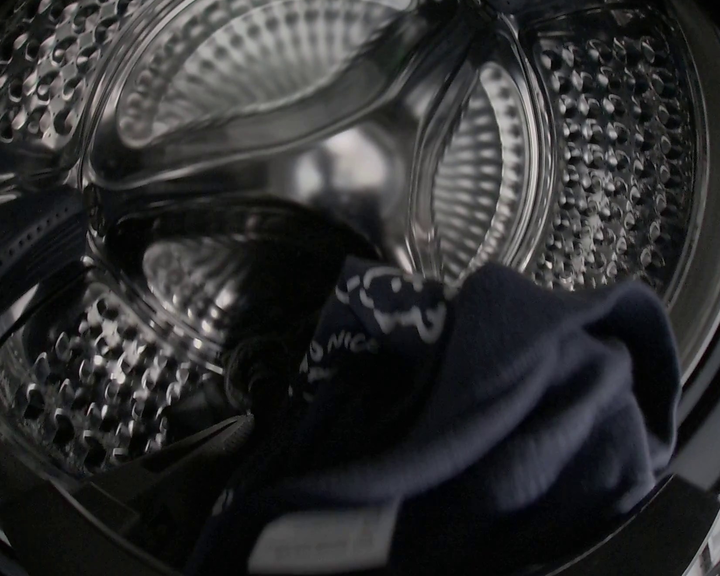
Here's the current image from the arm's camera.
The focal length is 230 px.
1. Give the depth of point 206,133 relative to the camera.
Roughly 12.3 centimeters
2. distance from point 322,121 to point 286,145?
Roughly 2.9 centimeters
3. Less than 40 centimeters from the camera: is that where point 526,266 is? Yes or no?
Yes
